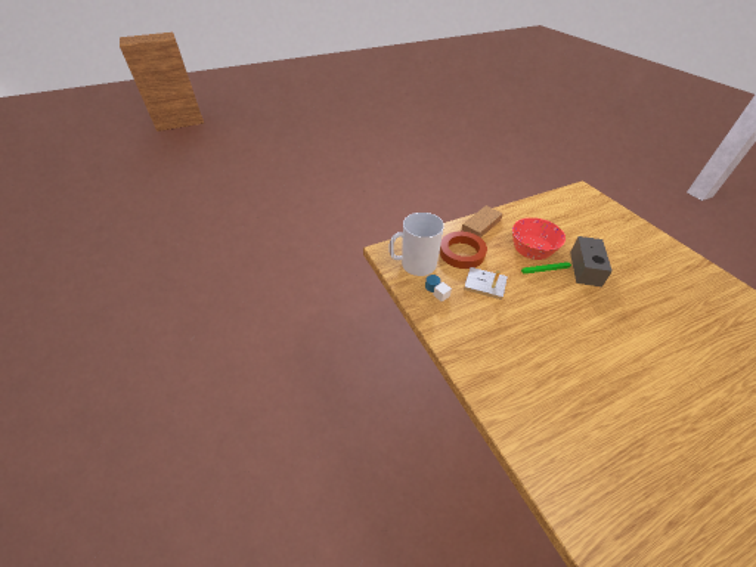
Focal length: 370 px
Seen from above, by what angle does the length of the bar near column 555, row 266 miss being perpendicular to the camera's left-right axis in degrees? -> 80 degrees
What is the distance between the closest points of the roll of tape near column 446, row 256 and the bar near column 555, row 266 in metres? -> 0.09 metres
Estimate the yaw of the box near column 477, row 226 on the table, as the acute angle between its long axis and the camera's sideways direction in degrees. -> 47 degrees
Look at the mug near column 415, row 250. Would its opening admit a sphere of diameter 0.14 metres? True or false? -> false
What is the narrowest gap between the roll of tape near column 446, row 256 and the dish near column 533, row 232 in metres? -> 0.07 metres
